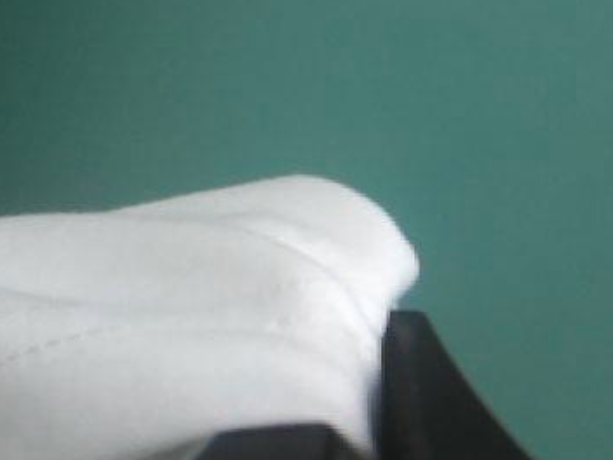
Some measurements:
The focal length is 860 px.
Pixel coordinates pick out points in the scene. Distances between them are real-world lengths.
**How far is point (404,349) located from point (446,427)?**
1.8 centimetres

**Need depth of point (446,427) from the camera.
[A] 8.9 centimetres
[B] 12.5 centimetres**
A

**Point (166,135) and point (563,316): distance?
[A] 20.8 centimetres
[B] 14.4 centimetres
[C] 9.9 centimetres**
B

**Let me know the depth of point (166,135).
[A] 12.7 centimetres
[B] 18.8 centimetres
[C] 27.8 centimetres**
C

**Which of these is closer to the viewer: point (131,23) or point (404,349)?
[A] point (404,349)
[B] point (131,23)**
A

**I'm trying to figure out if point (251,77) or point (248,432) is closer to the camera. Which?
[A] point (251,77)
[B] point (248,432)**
B

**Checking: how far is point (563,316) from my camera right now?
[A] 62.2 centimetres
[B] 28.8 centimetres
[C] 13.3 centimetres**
B

